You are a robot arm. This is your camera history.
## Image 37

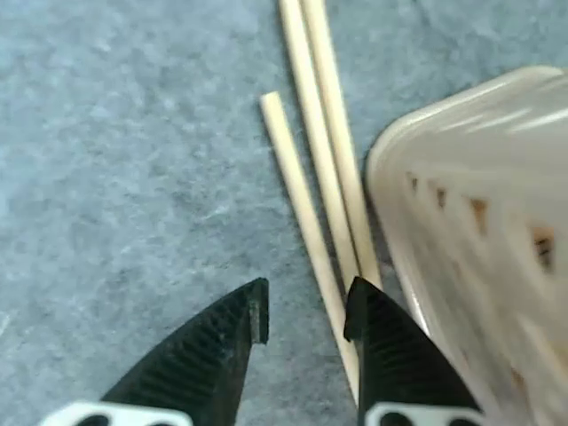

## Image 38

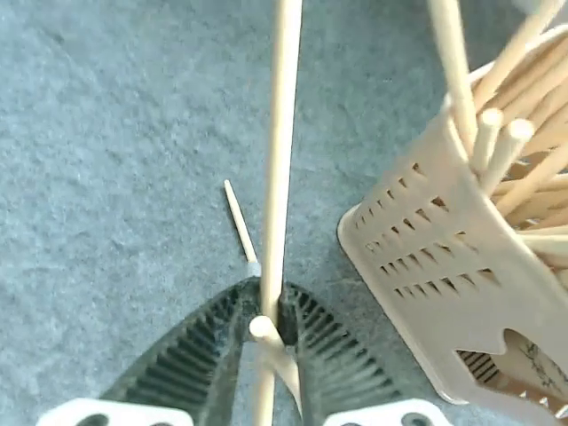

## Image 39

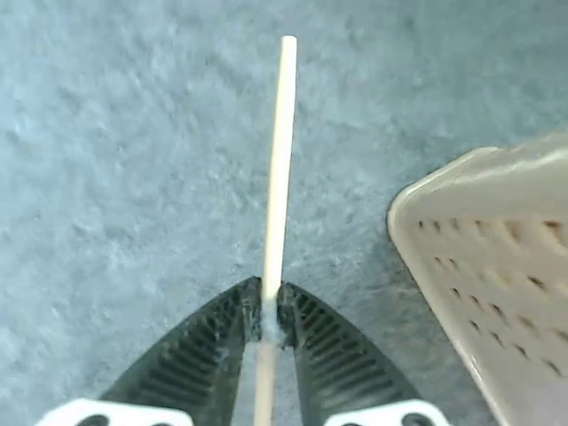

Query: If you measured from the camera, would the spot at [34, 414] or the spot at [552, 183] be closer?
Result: the spot at [552, 183]
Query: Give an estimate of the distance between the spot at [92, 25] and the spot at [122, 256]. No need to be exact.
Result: about 11 cm
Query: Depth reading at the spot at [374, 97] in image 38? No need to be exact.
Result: about 31 cm
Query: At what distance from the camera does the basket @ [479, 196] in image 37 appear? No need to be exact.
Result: about 7 cm
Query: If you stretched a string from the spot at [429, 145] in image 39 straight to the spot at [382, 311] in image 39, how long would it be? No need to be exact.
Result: about 9 cm
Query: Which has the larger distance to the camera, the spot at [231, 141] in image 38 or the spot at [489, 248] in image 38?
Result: the spot at [231, 141] in image 38
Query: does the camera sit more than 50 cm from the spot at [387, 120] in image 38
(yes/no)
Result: no
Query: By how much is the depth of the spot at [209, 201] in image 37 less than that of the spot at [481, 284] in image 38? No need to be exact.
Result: 3 cm
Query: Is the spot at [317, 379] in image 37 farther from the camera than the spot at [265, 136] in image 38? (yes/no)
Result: no
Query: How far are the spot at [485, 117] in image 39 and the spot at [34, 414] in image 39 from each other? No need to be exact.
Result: about 26 cm
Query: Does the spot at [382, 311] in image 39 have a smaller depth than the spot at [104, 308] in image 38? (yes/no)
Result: yes
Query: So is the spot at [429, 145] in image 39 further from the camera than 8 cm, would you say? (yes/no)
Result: yes
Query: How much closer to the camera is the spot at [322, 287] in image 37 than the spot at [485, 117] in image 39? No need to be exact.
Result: 7 cm
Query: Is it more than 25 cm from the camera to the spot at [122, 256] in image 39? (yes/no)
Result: no
